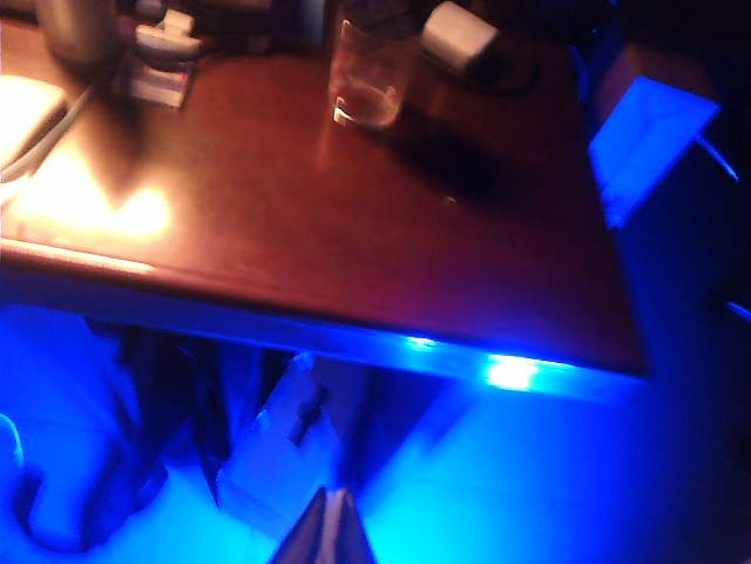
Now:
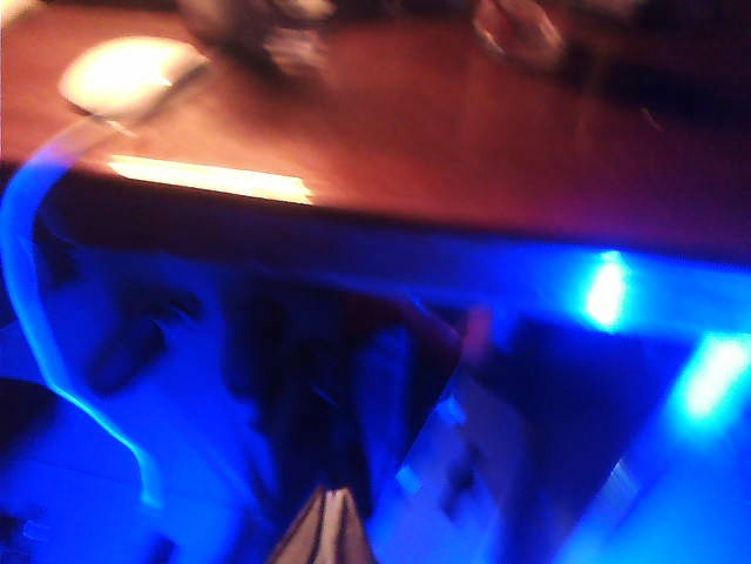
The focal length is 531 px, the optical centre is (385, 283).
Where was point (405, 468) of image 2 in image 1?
[263, 411]
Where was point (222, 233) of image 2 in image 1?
[100, 299]
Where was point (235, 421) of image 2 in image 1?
[100, 357]
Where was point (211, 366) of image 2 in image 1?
hidden
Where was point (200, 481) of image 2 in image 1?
[66, 414]
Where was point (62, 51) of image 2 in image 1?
out of view
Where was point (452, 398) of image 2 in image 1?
[306, 351]
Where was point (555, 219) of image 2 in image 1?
[363, 306]
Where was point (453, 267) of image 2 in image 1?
[289, 333]
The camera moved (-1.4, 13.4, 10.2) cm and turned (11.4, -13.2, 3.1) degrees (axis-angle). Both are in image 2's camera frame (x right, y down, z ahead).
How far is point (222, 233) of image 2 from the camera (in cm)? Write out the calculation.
In image 1: (100, 299)
Lens distortion: small
Corrected for the turn = (100, 299) rotated by (-11.4, 13.2, -3.1) degrees = (241, 412)
Disparity in y = 412 - 233 = 179 px
Pixels from centre = 412 - 283 = 129 px
Depth = (focal length * move down - pixels from centre * move ahead) / disparity = (531 * 13.4 - 129 * 10.2) / 179 = (7115.4 - 1315.8) / 179 = 5799.6 / 179 = 32.4 cm
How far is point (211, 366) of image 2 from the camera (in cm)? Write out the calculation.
In image 1: hidden, so can't triangulate
Estimated depth: about 114.7 cm
